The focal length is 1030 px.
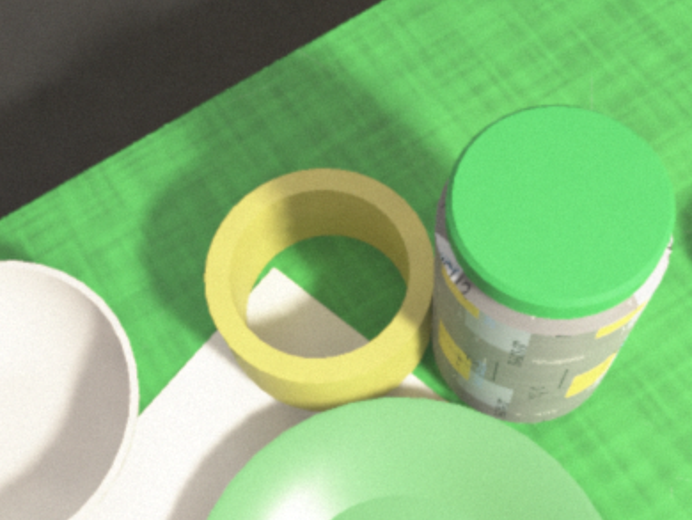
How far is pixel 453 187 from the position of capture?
1.089 feet

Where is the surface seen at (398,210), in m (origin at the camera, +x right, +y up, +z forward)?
(0.022, 0.021, 0.438)

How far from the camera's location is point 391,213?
437 mm

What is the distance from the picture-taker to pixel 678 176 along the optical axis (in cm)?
48.8

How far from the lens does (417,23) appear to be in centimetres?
53.0

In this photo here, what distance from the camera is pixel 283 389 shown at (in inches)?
16.98

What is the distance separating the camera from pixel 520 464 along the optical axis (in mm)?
423

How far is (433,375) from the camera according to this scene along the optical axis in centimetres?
45.9

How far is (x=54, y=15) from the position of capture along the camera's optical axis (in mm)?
657

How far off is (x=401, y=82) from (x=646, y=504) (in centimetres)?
23.1

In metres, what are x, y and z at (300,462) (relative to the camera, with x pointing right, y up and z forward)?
(-0.019, -0.085, 0.431)

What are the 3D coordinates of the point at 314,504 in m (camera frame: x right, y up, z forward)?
(-0.013, -0.103, 0.432)

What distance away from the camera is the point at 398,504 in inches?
17.08
